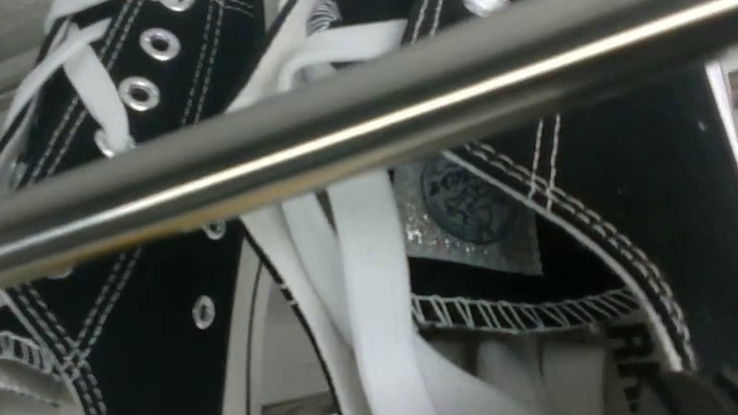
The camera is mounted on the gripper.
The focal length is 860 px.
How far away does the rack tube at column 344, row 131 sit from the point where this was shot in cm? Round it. Approx. 9 cm
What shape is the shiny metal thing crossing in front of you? It is a long, straight, rounded bar.
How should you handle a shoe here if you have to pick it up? Grip the shoe gently by its fabric body and keep clear of the loose laces so they don't snag.
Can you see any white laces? Yes, there are white laces.
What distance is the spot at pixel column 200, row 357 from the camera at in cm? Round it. Approx. 21 cm
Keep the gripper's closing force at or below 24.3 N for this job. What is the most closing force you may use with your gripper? 24.3 N
